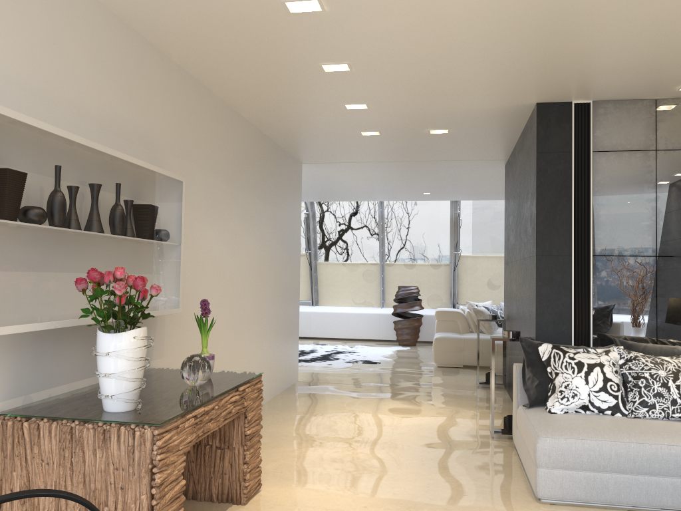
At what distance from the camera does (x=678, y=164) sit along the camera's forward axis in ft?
15.9

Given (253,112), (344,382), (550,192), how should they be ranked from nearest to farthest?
(550,192) → (253,112) → (344,382)

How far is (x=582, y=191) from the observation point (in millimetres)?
4972

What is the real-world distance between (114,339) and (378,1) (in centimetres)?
225

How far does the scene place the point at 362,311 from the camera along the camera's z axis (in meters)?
12.9

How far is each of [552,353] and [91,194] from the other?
3294mm

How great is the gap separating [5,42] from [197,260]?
2275mm

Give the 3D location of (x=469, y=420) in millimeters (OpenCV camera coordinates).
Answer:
(1262, 1613, 5755)

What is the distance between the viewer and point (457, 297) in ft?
42.7

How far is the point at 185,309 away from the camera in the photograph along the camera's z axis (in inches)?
175

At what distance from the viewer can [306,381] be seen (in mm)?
7781

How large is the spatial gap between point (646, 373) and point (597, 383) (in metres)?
0.34

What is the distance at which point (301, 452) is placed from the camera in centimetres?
461

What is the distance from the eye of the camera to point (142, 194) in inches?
137

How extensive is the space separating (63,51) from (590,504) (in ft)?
12.9

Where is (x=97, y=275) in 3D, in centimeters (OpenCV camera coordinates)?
(-107, 9, 261)

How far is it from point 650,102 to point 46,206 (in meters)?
4.62

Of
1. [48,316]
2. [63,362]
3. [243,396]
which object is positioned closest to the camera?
[48,316]

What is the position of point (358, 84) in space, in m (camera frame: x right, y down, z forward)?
(0.14, -1.35, 4.67)

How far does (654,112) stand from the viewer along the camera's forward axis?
4.89m

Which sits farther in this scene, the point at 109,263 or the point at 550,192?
the point at 550,192

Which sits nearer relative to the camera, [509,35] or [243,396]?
[243,396]

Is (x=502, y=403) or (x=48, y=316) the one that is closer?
(x=48, y=316)
